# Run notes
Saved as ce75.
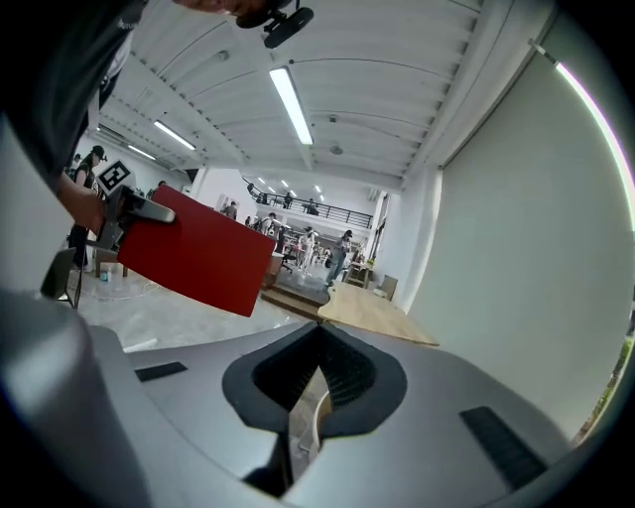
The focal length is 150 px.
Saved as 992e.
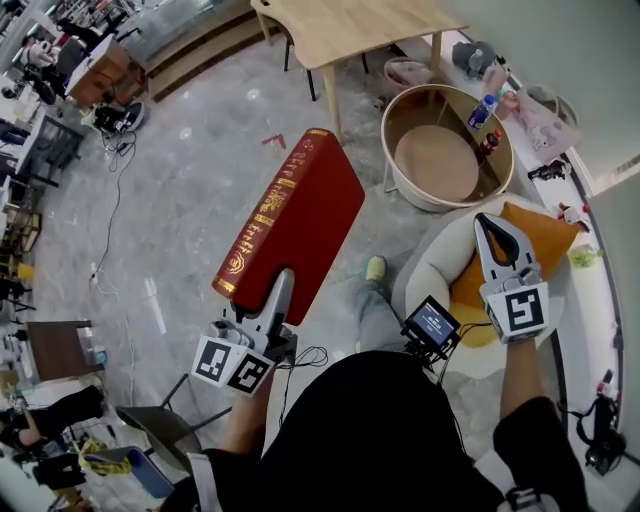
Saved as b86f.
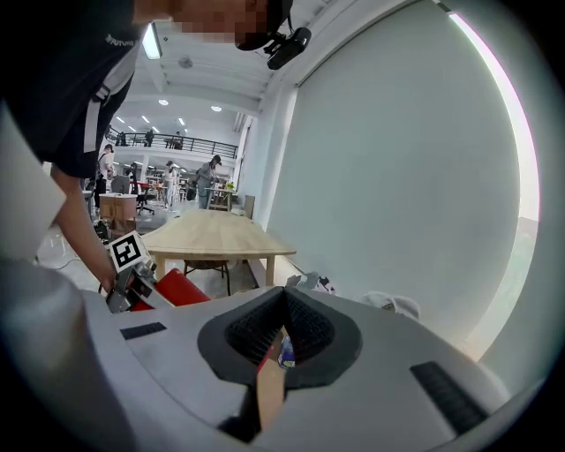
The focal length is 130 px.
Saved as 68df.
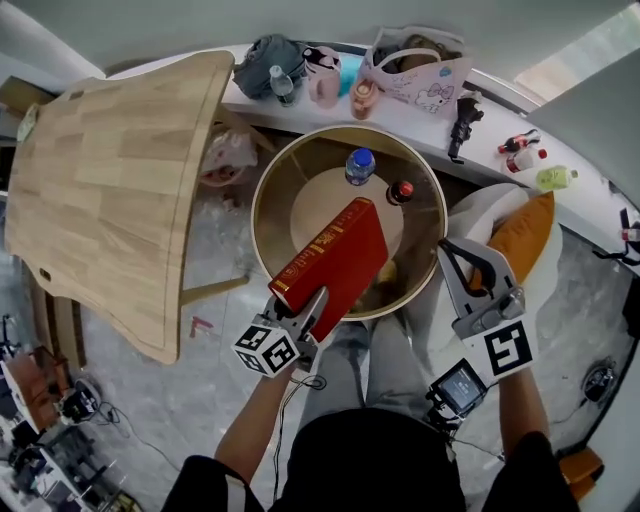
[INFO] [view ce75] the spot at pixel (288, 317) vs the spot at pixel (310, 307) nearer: the spot at pixel (288, 317)
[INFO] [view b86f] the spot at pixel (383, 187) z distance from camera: 51 cm
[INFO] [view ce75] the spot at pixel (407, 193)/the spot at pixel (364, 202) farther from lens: the spot at pixel (364, 202)
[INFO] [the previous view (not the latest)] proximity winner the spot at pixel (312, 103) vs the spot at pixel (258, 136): the spot at pixel (312, 103)
